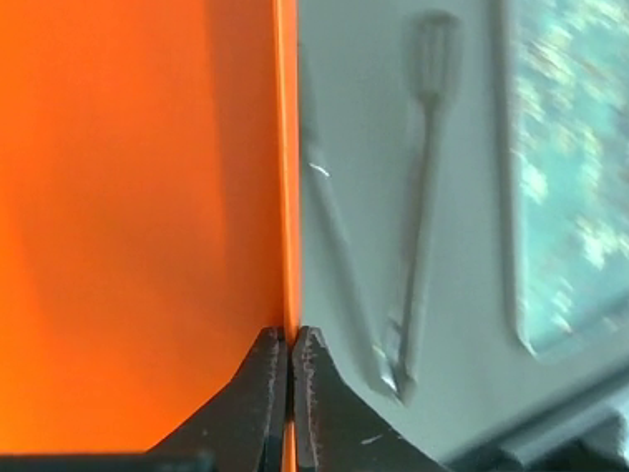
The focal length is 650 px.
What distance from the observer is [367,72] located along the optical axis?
0.44 m

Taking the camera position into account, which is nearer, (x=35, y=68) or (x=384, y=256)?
(x=35, y=68)

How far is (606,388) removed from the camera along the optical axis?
703mm

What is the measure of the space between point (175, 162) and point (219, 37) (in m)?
0.03

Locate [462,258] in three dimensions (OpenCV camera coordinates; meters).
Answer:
(0.118, 0.018, 0.525)

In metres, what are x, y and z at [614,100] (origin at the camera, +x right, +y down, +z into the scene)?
(0.285, -0.128, 0.630)

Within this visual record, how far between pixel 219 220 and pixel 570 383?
1.965ft

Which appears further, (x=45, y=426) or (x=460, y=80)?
(x=460, y=80)

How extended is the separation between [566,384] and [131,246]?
1.974 feet

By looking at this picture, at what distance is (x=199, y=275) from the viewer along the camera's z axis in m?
0.15

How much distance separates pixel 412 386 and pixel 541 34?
1.014 ft

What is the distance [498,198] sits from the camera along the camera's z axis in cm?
54.5

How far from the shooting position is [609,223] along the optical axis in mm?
653

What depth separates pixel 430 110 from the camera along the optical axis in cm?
48.4

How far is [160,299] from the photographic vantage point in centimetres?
14.9

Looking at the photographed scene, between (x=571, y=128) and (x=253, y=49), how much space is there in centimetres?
52.1

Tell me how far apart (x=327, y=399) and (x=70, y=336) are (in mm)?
82

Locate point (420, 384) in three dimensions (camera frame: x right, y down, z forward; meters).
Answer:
(0.084, 0.118, 0.513)

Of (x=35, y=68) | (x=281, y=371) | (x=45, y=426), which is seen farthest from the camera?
(x=45, y=426)

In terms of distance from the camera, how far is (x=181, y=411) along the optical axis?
0.16 m

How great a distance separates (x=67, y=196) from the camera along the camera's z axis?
0.469 ft

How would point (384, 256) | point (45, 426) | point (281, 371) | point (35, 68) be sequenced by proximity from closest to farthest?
point (281, 371)
point (35, 68)
point (45, 426)
point (384, 256)

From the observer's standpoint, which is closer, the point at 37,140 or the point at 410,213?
the point at 37,140
